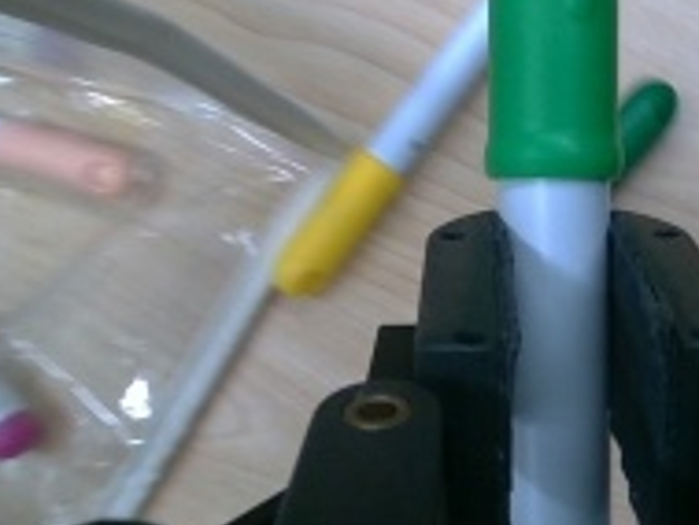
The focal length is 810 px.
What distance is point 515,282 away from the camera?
0.106 m

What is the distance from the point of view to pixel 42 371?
26.8 centimetres

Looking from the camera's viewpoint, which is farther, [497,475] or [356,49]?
[356,49]

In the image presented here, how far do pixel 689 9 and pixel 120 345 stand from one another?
20.5cm

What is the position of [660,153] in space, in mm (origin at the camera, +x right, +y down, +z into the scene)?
(94, -33, 230)

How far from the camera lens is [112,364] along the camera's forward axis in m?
0.263

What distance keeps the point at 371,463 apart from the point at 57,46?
24.9cm

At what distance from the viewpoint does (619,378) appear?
0.094 m

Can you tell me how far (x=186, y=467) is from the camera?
10.00 inches

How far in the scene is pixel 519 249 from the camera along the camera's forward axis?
10.6 cm

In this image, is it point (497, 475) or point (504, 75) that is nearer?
point (497, 475)

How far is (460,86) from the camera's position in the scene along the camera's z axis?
9.44 inches

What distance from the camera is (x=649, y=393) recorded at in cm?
8.1

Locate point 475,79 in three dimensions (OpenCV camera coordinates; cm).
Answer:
(3.9, -5.6, 24.1)

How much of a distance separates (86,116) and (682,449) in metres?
0.240

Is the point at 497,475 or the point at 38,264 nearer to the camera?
the point at 497,475

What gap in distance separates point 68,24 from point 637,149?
15.4cm
